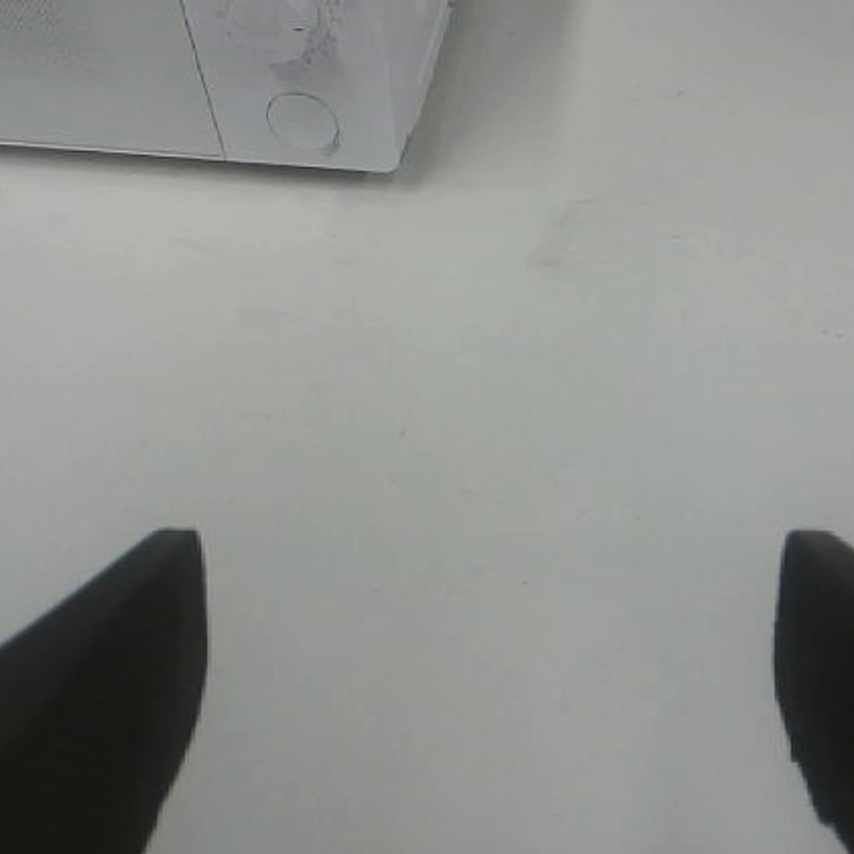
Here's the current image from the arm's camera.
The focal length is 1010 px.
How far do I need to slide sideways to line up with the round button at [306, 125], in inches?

Just about 3.4 inches left.

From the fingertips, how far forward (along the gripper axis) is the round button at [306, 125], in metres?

0.416 metres more.

